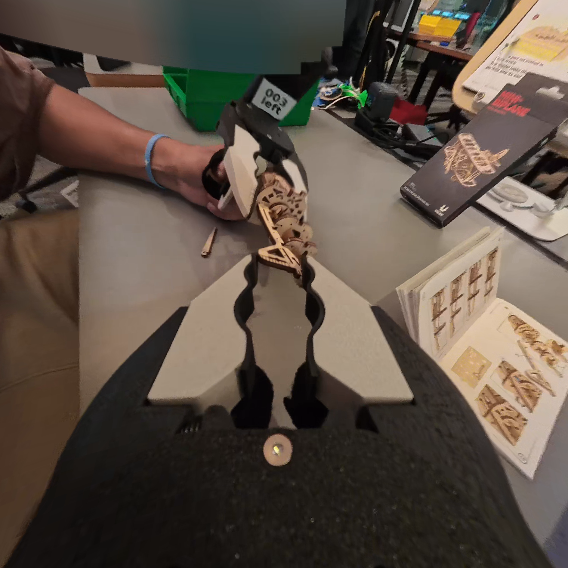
**The table at (134,275) or the spot at (74,70): which one is nearer the camera?**
The table at (134,275)

**The green bin at (212,97) or the loose wooden stick at (209,242): which one is nearer the camera?**
The loose wooden stick

**The open instruction booklet at (481,353) or the spot at (328,337): which one is nearer the camera?**
The spot at (328,337)

